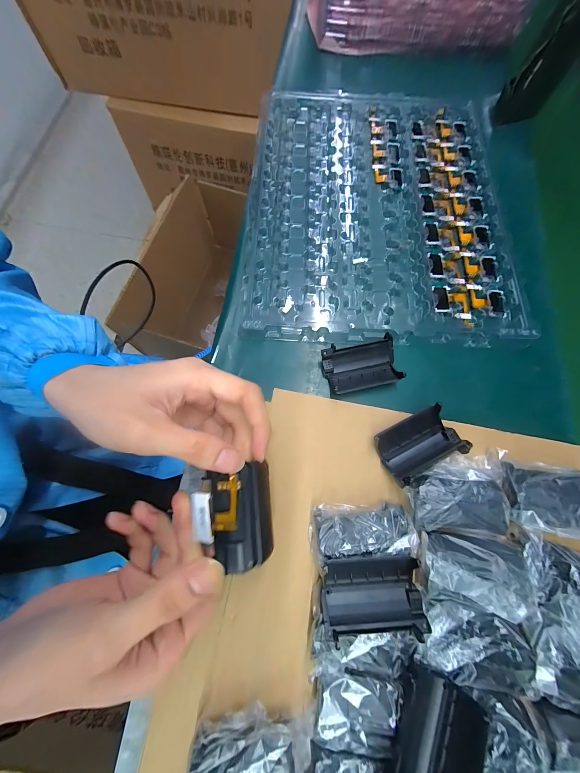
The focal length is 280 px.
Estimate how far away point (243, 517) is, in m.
0.174
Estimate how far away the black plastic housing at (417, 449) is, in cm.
24.6
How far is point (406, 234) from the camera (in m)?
0.326
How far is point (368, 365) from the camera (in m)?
0.263
